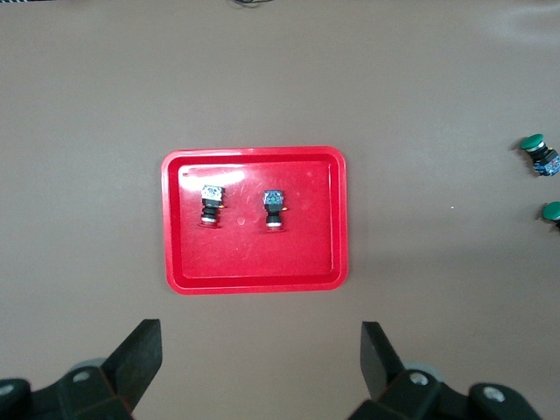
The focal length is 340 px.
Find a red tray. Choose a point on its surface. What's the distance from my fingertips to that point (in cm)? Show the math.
Where the fingertips would meet: pixel (261, 342), depth ≈ 16.4 cm
Red tray: pixel (234, 257), depth ≈ 64.8 cm
Ahead = object depth - fingertip depth = 64.8 - 16.4 = 48.4 cm
Right of the fingertips ≈ -8.2 cm
Down from the fingertips ≈ 2.1 cm
Straight-line distance = √(ahead² + right² + down²) = √(48.4² + (-8.2)² + 2.1²) = 49.1 cm
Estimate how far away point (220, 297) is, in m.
0.65
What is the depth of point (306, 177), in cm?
64.4
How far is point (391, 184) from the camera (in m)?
0.65
